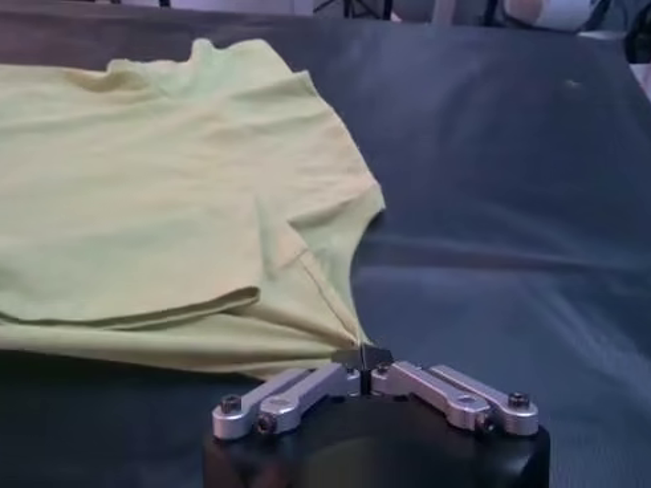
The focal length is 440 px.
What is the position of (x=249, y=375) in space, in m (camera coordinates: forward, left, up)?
(0.259, 0.045, -0.078)

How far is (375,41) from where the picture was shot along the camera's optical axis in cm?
52.8

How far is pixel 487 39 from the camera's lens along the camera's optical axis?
20.96 inches

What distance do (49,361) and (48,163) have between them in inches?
7.38

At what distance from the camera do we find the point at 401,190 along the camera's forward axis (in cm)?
35.7

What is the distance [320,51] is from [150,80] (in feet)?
0.639

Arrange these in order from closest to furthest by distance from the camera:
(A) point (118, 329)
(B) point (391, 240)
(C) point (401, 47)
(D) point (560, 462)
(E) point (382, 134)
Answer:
(D) point (560, 462)
(A) point (118, 329)
(B) point (391, 240)
(E) point (382, 134)
(C) point (401, 47)

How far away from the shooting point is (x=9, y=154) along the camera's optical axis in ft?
1.240

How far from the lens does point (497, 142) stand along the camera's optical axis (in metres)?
0.397

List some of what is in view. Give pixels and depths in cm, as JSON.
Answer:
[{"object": "shirt", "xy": [112, 199], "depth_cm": 34.1}]

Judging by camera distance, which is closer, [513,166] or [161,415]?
[161,415]

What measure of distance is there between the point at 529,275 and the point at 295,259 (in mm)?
163

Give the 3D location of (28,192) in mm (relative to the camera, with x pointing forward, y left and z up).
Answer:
(347, 232, 40)

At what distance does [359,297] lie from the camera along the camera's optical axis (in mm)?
289

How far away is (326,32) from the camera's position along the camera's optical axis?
54.4cm

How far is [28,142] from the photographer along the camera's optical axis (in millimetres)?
388

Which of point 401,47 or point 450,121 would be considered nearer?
point 450,121

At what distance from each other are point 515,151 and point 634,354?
20.0 cm
